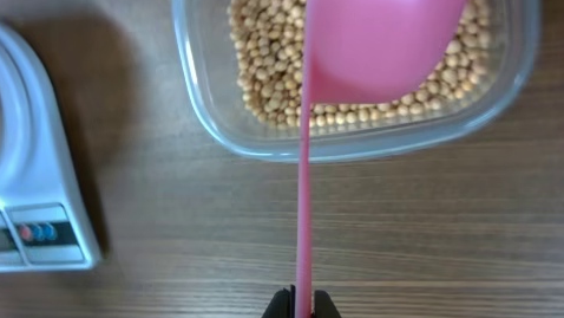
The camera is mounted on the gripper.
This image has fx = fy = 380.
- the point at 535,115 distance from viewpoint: 20.9 cm
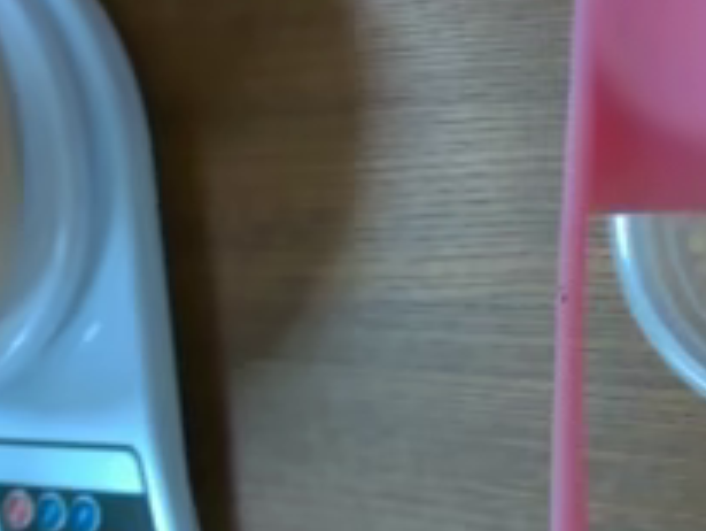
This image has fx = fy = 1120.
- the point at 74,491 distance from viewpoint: 35.8 cm
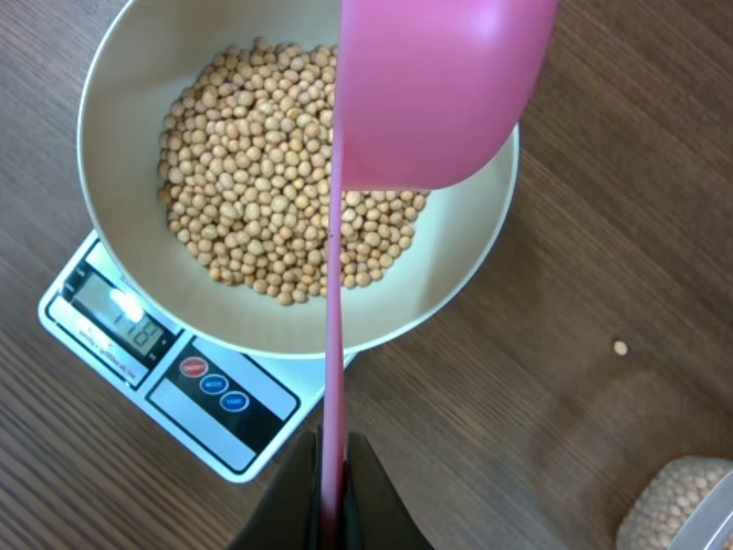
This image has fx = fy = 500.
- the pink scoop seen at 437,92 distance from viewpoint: 11.5 cm
